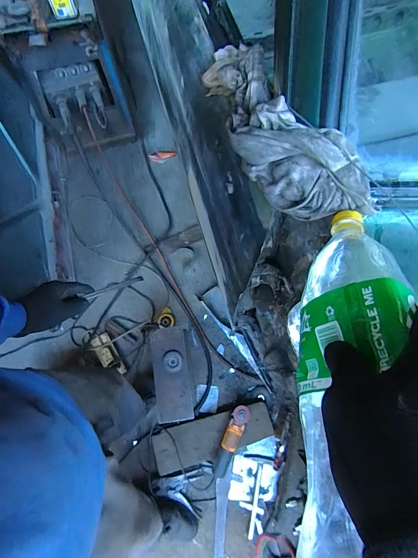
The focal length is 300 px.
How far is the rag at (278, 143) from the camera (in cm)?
34.0
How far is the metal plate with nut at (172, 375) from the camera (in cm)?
107.5
